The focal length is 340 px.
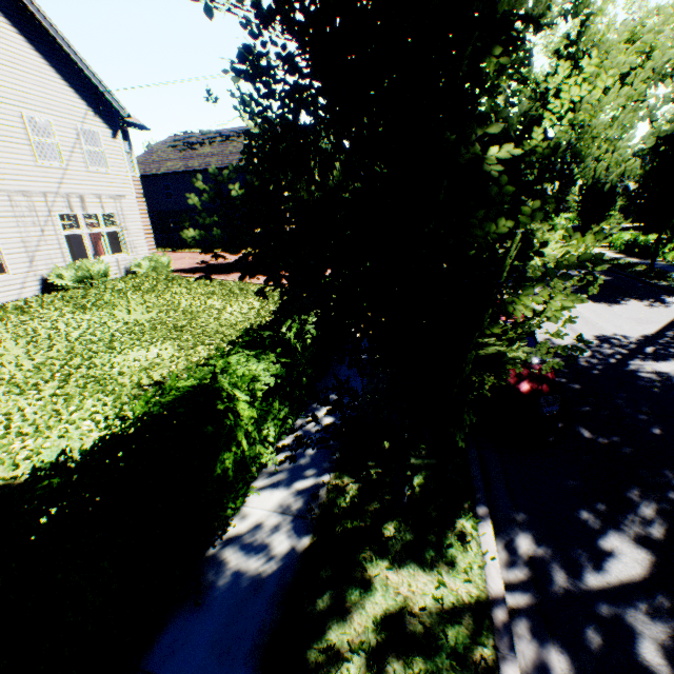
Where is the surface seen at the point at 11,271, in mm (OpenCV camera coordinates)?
(-11040, -2229, 11414)

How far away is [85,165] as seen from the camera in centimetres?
1376

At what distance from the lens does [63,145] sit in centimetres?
1291

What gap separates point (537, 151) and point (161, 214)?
134 ft

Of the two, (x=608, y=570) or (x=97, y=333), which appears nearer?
(x=608, y=570)

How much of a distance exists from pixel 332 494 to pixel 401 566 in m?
1.24

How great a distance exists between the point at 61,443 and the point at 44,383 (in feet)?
8.27

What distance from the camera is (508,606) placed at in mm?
3354

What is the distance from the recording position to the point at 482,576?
3.52 meters

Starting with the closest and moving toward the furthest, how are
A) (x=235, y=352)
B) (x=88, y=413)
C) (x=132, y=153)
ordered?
(x=235, y=352) → (x=88, y=413) → (x=132, y=153)

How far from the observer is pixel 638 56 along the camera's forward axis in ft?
64.0

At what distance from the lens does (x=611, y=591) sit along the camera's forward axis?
11.2ft

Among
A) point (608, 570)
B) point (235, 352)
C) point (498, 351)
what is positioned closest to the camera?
point (498, 351)

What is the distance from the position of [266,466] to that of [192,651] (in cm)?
229

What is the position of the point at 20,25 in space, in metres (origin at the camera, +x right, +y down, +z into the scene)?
(-10.73, -10.55, 11.42)

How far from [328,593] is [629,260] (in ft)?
84.9

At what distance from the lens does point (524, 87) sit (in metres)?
39.2

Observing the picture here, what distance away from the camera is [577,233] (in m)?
1.77

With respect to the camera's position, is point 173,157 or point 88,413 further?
point 173,157

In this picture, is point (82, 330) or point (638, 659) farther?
point (82, 330)

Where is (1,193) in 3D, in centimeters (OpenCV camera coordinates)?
(-1104, -473, 1109)

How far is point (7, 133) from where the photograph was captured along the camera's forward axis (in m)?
11.2

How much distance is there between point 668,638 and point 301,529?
3615 millimetres
